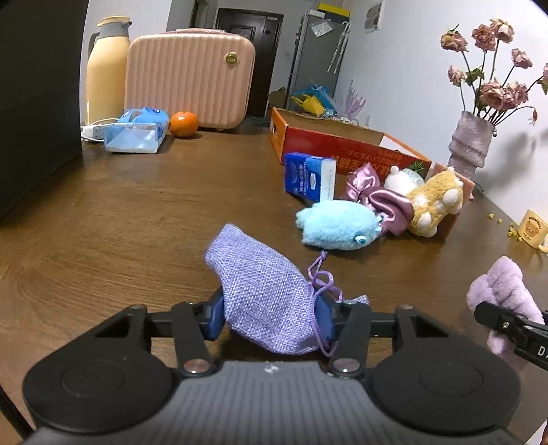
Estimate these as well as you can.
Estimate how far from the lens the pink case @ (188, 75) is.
478 millimetres
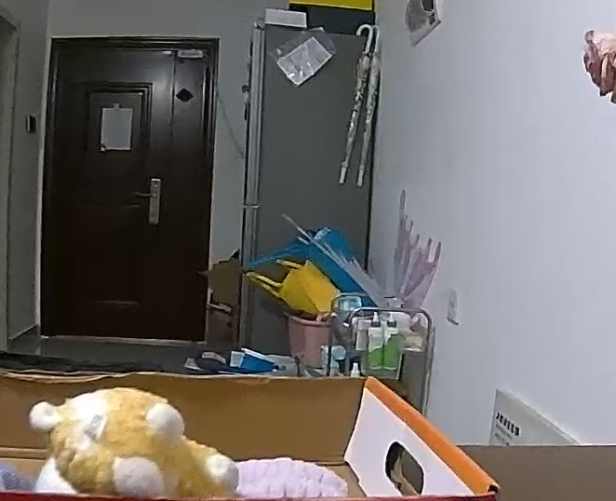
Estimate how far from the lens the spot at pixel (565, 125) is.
1274 millimetres
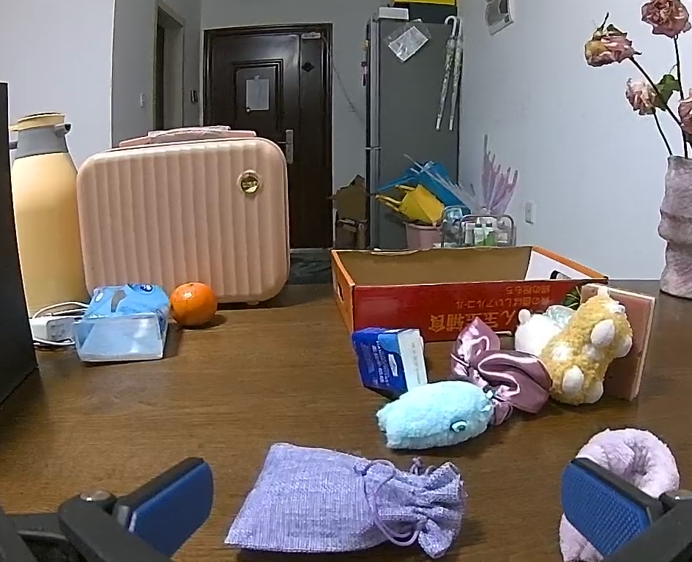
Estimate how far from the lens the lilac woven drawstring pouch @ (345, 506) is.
283 millimetres
